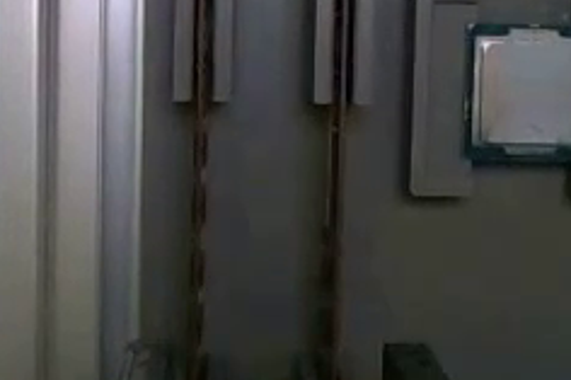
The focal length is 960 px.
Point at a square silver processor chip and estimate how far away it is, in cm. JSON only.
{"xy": [535, 73], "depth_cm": 25.5}
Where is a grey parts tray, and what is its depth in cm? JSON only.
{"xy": [557, 286], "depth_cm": 27.1}
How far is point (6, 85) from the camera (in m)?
0.273
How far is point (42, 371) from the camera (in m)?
0.277
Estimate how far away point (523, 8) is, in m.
0.263
